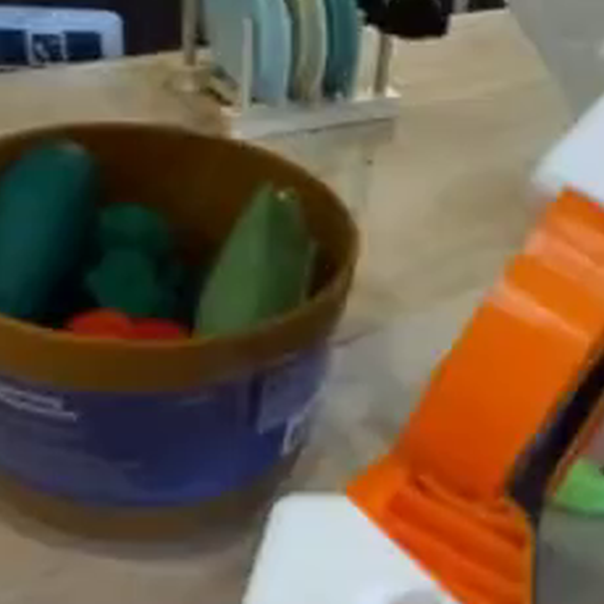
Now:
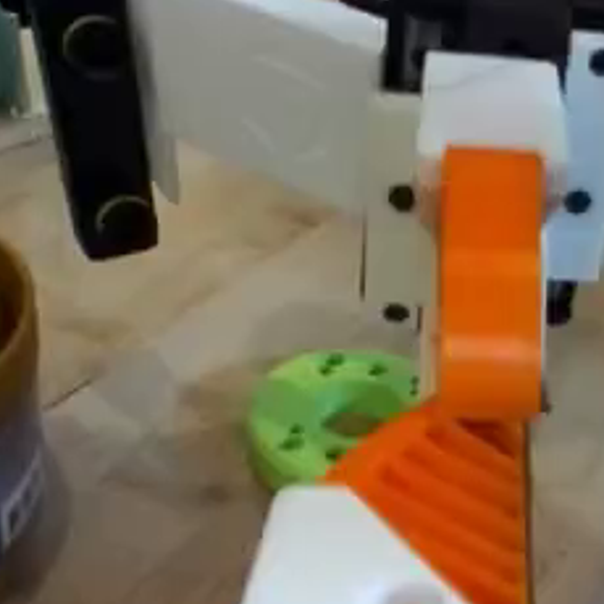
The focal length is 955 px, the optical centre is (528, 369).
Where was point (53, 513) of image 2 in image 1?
[317, 440]
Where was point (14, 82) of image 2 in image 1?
[347, 71]
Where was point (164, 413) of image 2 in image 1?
[418, 379]
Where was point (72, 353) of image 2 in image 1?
[350, 310]
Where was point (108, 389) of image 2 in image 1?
[375, 348]
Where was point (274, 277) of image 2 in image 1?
hidden
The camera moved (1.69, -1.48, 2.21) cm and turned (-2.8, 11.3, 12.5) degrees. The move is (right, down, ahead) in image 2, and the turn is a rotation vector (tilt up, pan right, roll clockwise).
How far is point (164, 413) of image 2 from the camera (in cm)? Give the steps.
Match in image 1: (418, 379)
Lens distortion: small
Without the rotation = (418, 379) rotated by (2.8, -11.3, -12.5) degrees = (221, 378)
Disparity in x = 221 - 164 = 57 px
Pixels from centre = 221 - 528 = -307 px
Depth = (focal length × move right - pixels from centre × move ahead) / disparity = (955 × 1.69 - (-307) × 2.21) / 57 = (1613.95 - (-678.47)) / 57 = 2292.42 / 57 = 40.2 cm
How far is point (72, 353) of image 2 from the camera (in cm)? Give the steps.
Match in image 1: (350, 310)
Lens distortion: small
Without the rotation = (350, 310) rotated by (2.8, -11.3, -12.5) degrees = (131, 322)
Disparity in x = 131 - 72 = 59 px
Pixels from centre = 131 - 528 = -397 px
Depth = (focal length × move right - pixels from centre × move ahead) / disparity = (955 × 1.69 - (-397) × 2.21) / 59 = (1613.95 - (-877.37)) / 59 = 2491.32 / 59 = 42.2 cm
